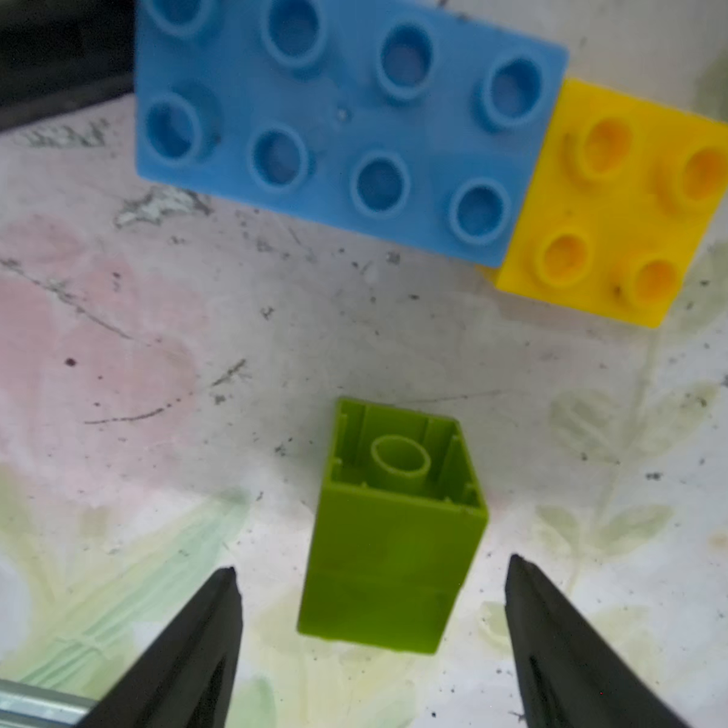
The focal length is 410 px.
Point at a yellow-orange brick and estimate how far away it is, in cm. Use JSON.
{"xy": [637, 162], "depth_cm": 6.6}
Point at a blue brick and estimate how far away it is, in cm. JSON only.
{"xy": [358, 114], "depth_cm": 6.3}
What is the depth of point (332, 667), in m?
0.14
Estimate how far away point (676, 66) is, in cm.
7.8
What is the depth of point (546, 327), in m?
0.10
